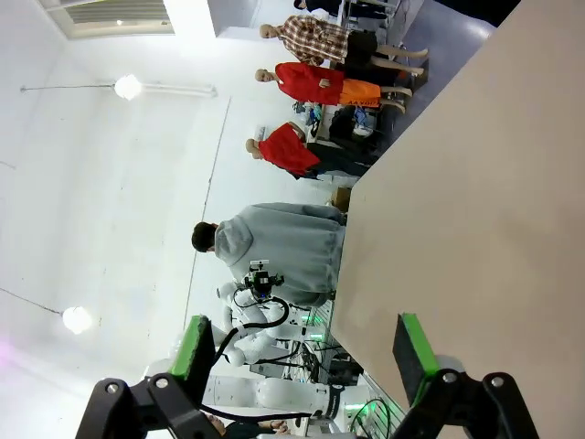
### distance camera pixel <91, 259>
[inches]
168.1 inches

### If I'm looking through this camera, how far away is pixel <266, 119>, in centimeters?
480.9 centimeters

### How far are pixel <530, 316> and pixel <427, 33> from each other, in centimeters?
351.4 centimeters

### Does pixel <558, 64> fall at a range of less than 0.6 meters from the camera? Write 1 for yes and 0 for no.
1

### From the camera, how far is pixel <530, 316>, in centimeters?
26.5 centimeters

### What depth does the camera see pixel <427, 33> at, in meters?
2.844 meters

